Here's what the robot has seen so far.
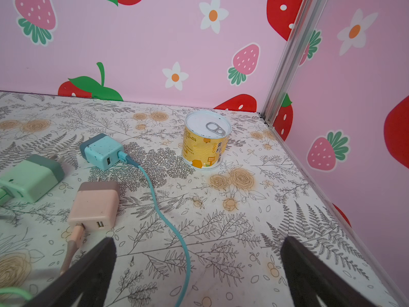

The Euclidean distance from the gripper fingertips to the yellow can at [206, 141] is 0.17 m.
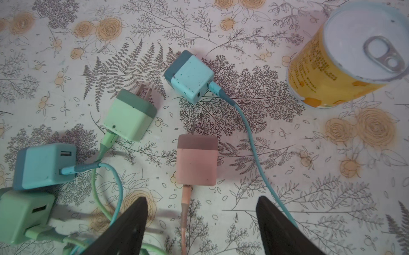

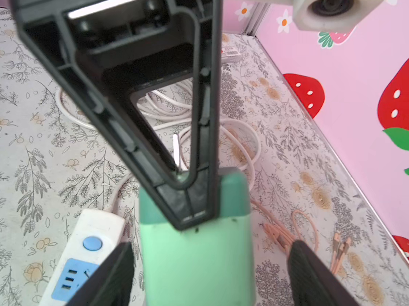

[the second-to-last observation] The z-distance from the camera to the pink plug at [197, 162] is 0.14 m.
